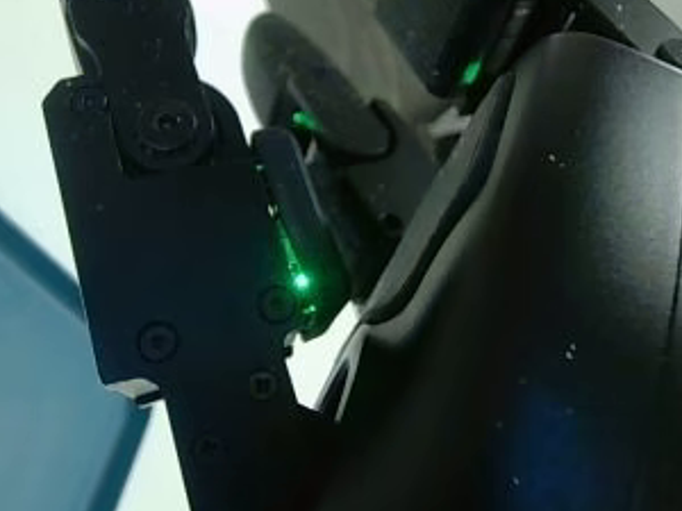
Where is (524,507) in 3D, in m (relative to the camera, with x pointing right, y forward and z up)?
(0.015, 0.057, -0.020)

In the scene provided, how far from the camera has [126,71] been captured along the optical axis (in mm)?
80

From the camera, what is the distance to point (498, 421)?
5.9cm

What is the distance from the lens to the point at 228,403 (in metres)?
0.073

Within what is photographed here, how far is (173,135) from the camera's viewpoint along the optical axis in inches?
3.08

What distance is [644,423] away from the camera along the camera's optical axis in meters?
0.059

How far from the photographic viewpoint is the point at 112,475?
1.066 ft

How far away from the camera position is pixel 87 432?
31.7cm

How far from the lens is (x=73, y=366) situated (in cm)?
31.4

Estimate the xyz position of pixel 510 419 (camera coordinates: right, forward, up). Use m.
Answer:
(0.014, 0.059, -0.014)

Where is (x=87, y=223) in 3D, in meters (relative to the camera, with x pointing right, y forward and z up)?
(-0.028, 0.075, 0.004)

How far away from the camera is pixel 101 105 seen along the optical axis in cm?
7.9
